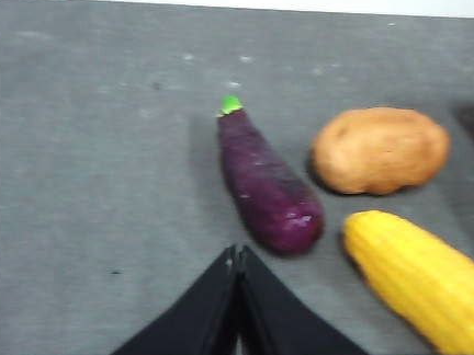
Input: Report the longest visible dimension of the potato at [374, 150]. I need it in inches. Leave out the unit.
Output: 3.6
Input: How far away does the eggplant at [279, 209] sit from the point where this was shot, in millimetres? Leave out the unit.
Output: 280
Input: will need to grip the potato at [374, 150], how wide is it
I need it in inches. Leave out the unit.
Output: 2.4
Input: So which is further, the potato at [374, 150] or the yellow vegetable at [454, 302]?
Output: potato
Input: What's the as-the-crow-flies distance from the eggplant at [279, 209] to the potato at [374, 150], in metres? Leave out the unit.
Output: 0.091
